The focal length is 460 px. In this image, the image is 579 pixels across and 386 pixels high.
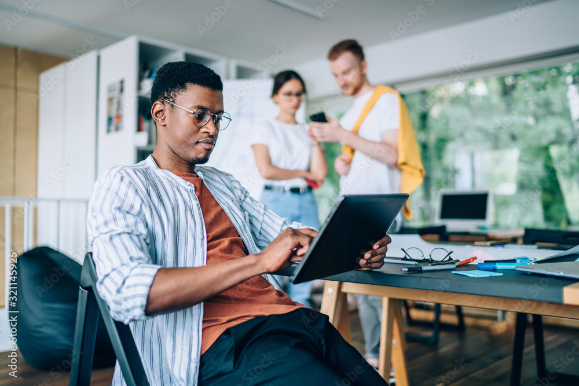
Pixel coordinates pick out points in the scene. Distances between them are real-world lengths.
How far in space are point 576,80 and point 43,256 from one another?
446 centimetres

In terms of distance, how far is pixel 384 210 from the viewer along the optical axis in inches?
42.1

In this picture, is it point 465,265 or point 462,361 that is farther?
point 462,361

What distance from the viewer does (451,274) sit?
1051 mm

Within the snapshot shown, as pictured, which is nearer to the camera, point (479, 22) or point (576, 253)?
point (576, 253)

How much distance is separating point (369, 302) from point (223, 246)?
130 cm

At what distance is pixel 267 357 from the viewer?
0.91 m

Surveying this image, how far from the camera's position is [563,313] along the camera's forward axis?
1.01 meters

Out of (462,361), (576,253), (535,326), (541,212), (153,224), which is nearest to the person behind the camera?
(153,224)

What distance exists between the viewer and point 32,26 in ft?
14.1

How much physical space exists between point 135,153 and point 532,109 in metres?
3.77

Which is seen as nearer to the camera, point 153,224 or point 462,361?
point 153,224

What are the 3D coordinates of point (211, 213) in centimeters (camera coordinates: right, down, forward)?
(-21, 6, 121)

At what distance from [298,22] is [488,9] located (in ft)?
5.45

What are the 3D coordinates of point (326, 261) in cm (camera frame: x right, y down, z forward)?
(8, 15, 97)

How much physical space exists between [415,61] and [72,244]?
382cm

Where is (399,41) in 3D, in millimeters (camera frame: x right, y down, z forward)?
(1131, -1556, 4680)

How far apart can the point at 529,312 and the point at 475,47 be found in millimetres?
3697

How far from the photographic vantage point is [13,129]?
491 centimetres

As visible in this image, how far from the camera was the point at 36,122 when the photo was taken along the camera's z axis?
5.05m

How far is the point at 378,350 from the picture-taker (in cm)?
222

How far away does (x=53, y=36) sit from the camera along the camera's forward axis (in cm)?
459

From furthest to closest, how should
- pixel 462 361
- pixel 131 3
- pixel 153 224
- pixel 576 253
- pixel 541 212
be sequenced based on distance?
pixel 541 212 → pixel 131 3 → pixel 462 361 → pixel 576 253 → pixel 153 224
